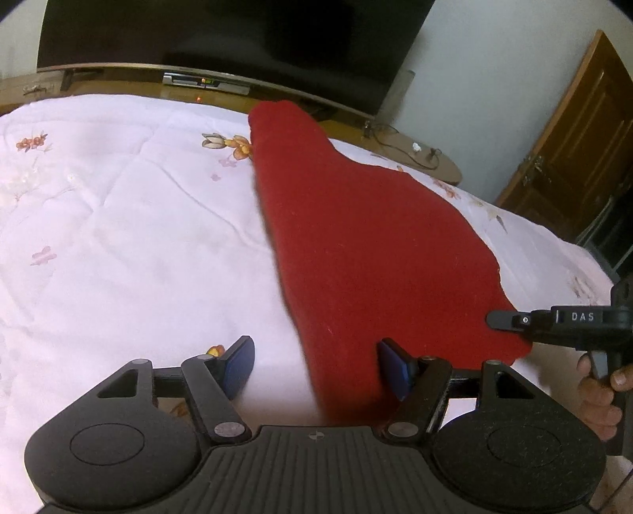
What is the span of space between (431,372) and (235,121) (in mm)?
368

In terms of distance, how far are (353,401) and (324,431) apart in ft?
0.26

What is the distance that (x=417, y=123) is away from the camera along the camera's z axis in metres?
1.12

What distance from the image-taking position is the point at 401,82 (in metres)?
0.88

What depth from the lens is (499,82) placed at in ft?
3.16

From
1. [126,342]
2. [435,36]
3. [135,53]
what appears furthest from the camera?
[435,36]

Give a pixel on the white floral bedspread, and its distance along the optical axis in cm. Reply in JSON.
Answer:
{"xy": [118, 245], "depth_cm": 16.3}

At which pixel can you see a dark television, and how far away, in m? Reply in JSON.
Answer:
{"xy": [237, 35], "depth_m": 0.617}

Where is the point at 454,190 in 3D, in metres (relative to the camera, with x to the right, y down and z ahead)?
(0.271, -0.159, 0.522)

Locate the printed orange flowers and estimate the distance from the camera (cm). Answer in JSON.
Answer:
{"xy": [234, 144], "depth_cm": 29.9}

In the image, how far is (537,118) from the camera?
1.07m

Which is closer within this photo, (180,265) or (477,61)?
(180,265)

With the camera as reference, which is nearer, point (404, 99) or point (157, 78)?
point (157, 78)

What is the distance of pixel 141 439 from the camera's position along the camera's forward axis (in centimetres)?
5.0

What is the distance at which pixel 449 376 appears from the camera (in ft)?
0.29

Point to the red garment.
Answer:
(356, 253)

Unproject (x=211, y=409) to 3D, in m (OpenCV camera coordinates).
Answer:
(-0.028, 0.037, 0.069)

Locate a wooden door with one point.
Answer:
[573, 138]

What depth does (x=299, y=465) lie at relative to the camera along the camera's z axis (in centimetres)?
5.0

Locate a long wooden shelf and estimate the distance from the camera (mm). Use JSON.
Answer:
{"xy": [118, 85], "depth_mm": 611}

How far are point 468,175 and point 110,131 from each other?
4.985ft

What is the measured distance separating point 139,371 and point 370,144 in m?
0.88

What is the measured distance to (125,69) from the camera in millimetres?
622
